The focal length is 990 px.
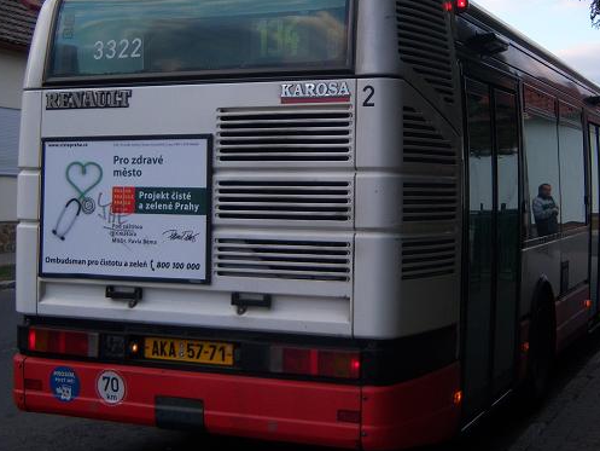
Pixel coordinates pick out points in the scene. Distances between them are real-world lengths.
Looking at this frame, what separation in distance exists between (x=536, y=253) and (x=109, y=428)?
3.57m

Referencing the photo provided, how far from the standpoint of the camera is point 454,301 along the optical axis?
229 inches

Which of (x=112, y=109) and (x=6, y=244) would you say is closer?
(x=112, y=109)

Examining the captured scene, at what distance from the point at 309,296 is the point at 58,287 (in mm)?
1690

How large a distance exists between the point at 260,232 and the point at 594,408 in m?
4.04

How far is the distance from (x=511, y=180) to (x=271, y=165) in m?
2.28

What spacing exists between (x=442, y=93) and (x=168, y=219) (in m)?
1.75

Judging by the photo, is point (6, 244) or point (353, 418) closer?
point (353, 418)

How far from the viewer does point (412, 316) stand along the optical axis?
5351mm

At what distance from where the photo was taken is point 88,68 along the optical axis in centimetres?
609

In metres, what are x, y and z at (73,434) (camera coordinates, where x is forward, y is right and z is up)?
(7.50, -1.69, -1.56)

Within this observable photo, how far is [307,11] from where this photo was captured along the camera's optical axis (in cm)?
552

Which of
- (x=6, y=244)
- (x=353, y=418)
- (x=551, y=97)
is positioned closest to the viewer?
(x=353, y=418)

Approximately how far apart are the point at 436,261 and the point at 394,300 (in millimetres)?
524

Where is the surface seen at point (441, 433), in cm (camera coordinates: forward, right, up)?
(565, 80, -118)

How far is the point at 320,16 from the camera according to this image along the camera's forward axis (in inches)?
216

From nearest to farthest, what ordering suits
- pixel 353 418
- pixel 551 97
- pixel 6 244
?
pixel 353 418
pixel 551 97
pixel 6 244

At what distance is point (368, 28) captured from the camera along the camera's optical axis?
17.4 ft

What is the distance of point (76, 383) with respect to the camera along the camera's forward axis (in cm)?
590

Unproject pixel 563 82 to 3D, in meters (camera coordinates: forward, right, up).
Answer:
(9.22, 2.48, 1.34)

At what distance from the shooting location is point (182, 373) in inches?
222

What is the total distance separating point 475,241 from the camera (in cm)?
617
